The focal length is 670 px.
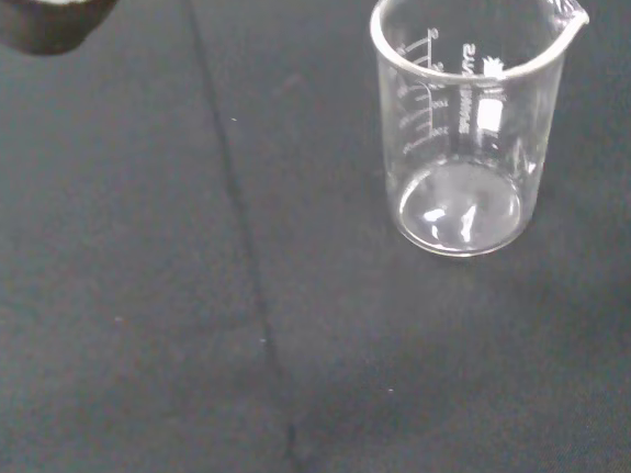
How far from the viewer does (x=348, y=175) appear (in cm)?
33.6

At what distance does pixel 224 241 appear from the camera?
0.317 metres

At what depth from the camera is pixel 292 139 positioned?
0.356 meters

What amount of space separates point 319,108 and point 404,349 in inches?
6.13

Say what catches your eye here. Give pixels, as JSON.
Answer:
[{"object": "clear graduated beaker", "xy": [469, 123]}]

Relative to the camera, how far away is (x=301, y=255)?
0.307 metres

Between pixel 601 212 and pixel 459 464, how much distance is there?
138mm

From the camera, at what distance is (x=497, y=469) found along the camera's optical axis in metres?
0.239

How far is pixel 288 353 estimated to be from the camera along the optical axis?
27.6cm

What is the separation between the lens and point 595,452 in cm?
23.9

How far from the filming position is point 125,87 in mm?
397

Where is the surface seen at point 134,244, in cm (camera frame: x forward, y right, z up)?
(32.1, -8.6, -0.4)

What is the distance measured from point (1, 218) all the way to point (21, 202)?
1.3 cm

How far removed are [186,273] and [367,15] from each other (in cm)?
21.1

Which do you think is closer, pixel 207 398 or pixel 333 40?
pixel 207 398

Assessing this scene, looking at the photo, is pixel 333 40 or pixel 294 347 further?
pixel 333 40

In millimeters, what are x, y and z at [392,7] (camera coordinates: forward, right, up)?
(261, 30, 89)
